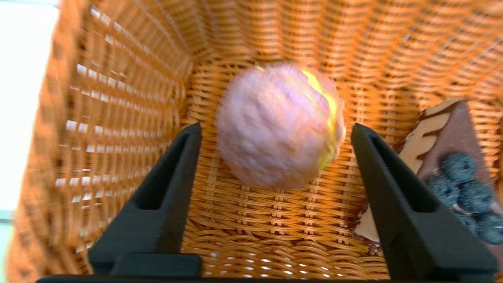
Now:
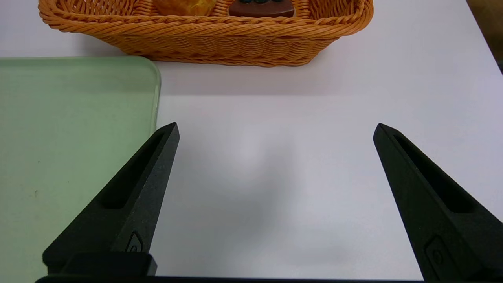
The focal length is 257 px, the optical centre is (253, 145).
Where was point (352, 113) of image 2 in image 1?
out of view
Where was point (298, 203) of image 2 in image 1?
out of view
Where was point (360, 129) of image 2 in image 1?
out of view
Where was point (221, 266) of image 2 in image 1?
out of view
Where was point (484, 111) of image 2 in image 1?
out of view
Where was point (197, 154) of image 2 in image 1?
out of view
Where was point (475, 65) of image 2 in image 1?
out of view
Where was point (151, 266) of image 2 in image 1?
on the gripper
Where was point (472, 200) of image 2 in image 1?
on the gripper
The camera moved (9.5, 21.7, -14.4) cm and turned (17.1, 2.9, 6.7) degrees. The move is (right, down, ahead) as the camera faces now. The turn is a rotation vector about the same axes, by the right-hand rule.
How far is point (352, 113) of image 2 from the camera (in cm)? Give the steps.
Match in image 1: out of view, so can't triangulate
Estimated depth ≈ 28.6 cm
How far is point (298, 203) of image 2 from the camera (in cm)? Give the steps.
Match in image 1: out of view, so can't triangulate
Estimated depth ≈ 24.3 cm
